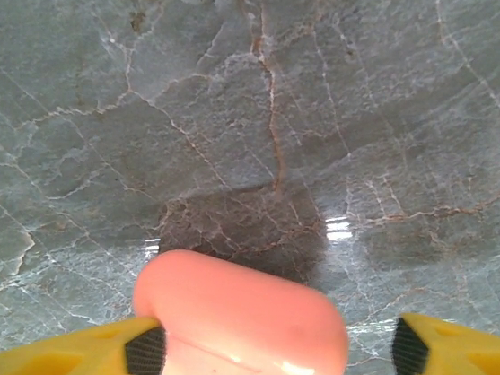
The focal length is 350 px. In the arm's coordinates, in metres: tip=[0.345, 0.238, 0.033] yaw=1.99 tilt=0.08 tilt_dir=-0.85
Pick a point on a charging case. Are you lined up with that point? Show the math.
Charging case: at (244, 335)
Where the gripper would land: (275, 329)
Offset right in the picture: about -0.007 m
Offset up in the picture: about 0.006 m
Picture right, in the arm's axes = (cos(yaw), sin(yaw)) = (cos(1.99), sin(1.99)) = (-0.407, 0.913)
Picture up, in the arm's axes = (-sin(yaw), cos(yaw)) = (-0.913, -0.407)
Move = offset right * picture right + offset up * picture up = -0.007 * (-0.407, 0.913) + 0.006 * (-0.913, -0.407) = (-0.003, -0.009) m
Target = tip + move = (0.345, 0.238) + (-0.003, -0.009) = (0.342, 0.229) m
Distance to move = sqrt((-0.003)^2 + (-0.009)^2) = 0.009 m
Lined up (within 0.02 m)? 0.009 < 0.02, so yes
